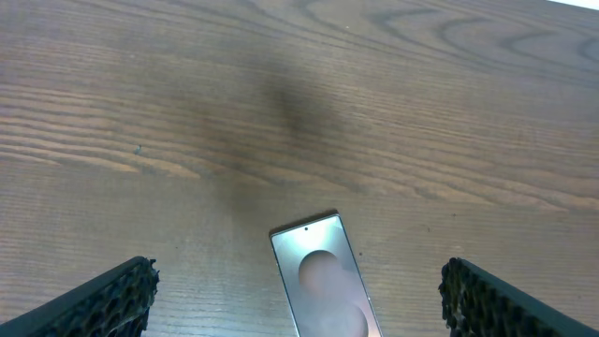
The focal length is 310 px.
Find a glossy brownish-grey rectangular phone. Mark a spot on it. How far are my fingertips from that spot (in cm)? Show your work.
Where the fingertips would meet: at (299, 276), depth ~ 9.5 cm
Glossy brownish-grey rectangular phone: at (328, 296), depth ~ 29.2 cm
Ahead = object depth - fingertip depth = 29.2 - 9.5 = 19.7 cm
Right of the fingertips ~ 2.6 cm
Down from the fingertips ~ 8.9 cm
Straight-line distance = sqrt(ahead**2 + right**2 + down**2) = sqrt(19.7**2 + 2.6**2 + 8.9**2) = 21.8 cm
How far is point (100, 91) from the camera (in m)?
0.32
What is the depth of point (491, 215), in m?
0.36
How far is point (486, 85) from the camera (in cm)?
41.7
